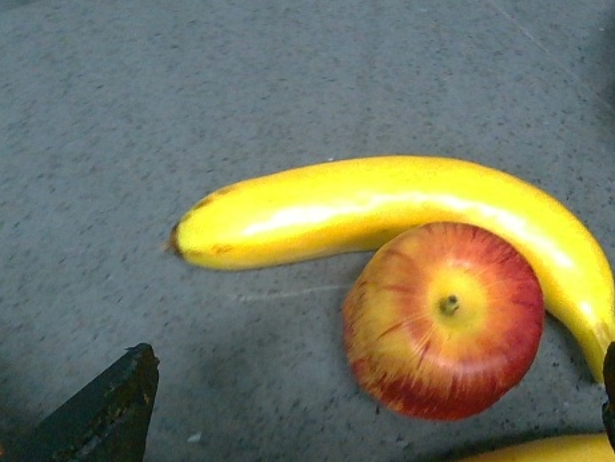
Operator: Am I right that point (491, 147) is closer to the camera than point (255, 397), or not? Return a boolean.
Robot: false
Operator: How far away from the viewer does point (34, 183) sit? No need to be exact.
Robot: 27 centimeters
Operator: What's the 3D distance point (34, 183) to point (491, 147)? No need to be exact.
Robot: 24 centimeters
Operator: What depth does the camera see point (179, 196) at? No need to be exact.
Robot: 27 centimeters
